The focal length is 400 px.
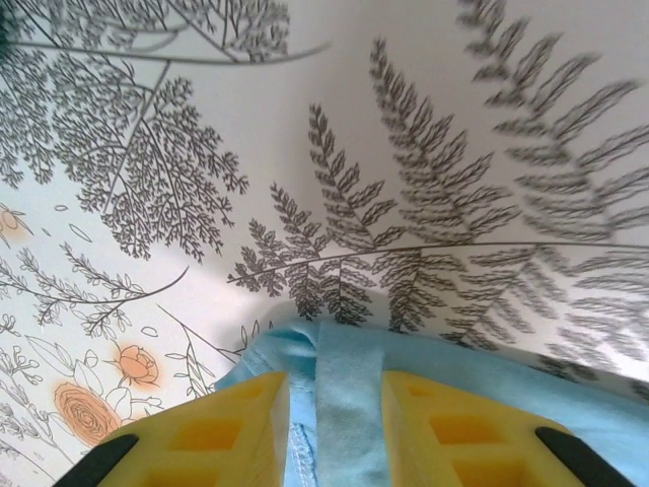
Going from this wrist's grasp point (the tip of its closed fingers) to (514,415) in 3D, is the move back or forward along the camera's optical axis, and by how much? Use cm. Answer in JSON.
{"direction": "back", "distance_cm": 2.6}

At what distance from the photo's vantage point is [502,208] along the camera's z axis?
0.258ft

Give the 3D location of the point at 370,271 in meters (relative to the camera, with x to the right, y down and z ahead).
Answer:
(0.010, 0.007, 0.095)

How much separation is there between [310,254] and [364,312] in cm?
2.0

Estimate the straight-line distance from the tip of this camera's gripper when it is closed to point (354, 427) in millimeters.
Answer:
17

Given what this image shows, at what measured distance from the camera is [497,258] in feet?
0.27

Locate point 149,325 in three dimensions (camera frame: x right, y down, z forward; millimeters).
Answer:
(-60, 27, 132)

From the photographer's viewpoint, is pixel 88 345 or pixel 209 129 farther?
pixel 88 345

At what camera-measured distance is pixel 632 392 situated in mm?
84

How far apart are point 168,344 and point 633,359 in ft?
0.42

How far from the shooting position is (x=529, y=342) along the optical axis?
88 millimetres

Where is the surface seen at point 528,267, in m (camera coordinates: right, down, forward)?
(0.042, 0.005, 0.081)

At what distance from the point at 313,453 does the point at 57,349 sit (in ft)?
0.39

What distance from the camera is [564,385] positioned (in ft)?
0.29

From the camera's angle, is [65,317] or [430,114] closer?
[430,114]

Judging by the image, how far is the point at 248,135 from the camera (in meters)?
0.09

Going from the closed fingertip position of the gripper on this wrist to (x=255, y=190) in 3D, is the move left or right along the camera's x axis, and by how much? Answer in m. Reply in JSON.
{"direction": "left", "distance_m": 0.020}

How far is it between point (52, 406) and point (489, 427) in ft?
0.65

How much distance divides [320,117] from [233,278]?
2.03 inches

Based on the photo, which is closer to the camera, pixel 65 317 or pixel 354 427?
pixel 354 427

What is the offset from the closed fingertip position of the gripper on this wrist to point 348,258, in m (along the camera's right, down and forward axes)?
(0.003, -0.031, 0.002)

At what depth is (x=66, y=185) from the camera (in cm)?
12.0

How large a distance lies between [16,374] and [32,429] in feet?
0.12

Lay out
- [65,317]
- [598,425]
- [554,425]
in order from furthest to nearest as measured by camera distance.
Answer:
1. [65,317]
2. [598,425]
3. [554,425]

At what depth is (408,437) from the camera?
6.5 cm

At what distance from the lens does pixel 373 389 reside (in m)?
0.10

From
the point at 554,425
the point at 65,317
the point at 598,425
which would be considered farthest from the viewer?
the point at 65,317
